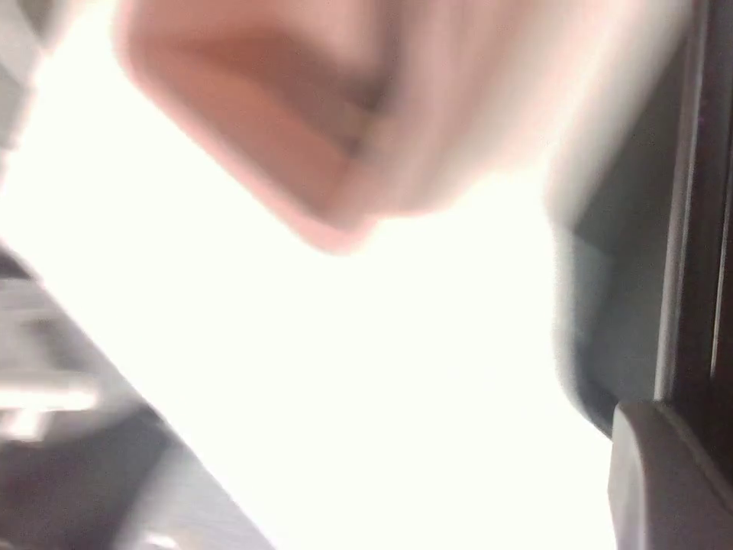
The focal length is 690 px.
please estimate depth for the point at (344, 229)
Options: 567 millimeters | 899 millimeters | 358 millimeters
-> 358 millimeters
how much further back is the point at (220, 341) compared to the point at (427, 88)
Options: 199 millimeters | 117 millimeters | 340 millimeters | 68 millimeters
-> 68 millimeters
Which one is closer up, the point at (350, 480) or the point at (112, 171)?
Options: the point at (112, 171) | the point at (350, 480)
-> the point at (350, 480)
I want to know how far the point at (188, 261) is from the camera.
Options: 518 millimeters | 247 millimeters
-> 518 millimeters
